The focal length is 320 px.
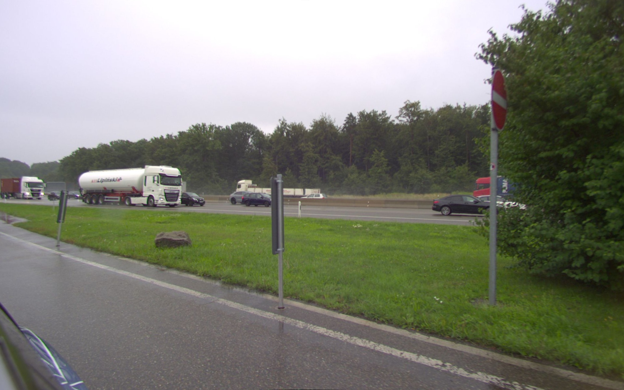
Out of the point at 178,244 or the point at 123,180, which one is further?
the point at 123,180

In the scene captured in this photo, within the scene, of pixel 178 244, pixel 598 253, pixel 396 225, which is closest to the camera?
pixel 598 253

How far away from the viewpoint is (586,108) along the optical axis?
161 inches

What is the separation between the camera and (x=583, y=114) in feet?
13.5

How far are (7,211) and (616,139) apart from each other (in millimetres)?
41903

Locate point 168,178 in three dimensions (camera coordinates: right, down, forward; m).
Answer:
(-13.70, -1.52, 32.15)

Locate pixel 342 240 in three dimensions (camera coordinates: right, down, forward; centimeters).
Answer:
(117, 151, 1069)

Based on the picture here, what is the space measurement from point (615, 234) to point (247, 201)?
33.4 m

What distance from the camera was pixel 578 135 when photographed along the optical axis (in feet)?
14.4

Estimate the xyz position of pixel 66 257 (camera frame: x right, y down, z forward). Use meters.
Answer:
(-6.11, 1.56, 8.23)

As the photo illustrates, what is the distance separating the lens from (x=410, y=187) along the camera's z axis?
3139 inches

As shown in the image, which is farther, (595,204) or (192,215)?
(192,215)

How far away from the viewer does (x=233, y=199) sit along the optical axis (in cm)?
4184

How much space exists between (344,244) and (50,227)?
14.4 m

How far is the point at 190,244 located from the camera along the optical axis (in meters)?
8.54

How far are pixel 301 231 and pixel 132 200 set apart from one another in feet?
80.6

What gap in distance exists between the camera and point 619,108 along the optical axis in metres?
3.66

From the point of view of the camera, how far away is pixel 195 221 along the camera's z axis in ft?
62.9

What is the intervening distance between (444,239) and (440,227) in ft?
7.59

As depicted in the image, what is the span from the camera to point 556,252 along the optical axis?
4825 mm

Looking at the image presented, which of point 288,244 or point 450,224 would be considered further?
point 450,224

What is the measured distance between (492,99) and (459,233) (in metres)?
9.30

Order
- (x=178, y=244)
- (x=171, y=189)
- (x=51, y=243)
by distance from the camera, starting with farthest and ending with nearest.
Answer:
(x=171, y=189), (x=51, y=243), (x=178, y=244)
